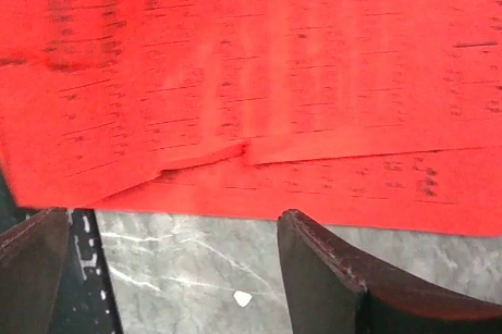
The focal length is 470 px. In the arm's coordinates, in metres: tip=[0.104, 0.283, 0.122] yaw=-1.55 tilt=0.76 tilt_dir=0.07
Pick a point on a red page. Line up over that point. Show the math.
Red page: at (442, 190)
Going straight down, the gripper lands at: (190, 171)
Offset right in the image ≈ 0.138 m
Offset up in the image ≈ -0.010 m
Image right, in the arm's axes = (cos(yaw), sin(yaw)) = (cos(-1.55), sin(-1.55)) = (0.021, -1.000)
Image up, in the arm's axes = (-sin(yaw), cos(yaw)) = (1.000, 0.021)
Move = offset right * image right + offset up * image up = 0.138 * (0.021, -1.000) + (-0.010) * (1.000, 0.021) = (-0.007, -0.138) m
Target = tip + move = (0.104, 0.283) + (-0.007, -0.138) = (0.097, 0.145) m
Distance to move = sqrt((-0.007)^2 + (-0.138)^2) = 0.138 m
Lined up before the move (within 0.02 m)? 0.138 >= 0.02, so no
